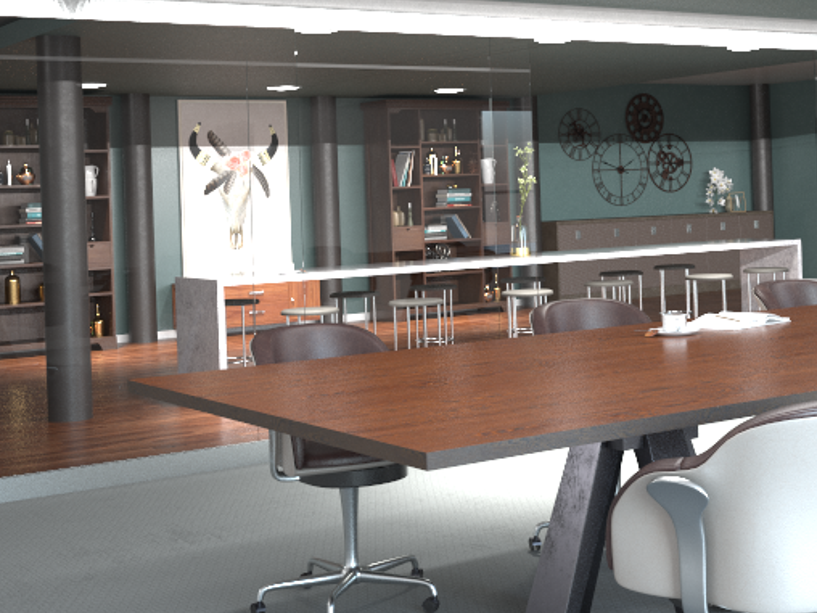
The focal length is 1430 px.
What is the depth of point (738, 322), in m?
4.223
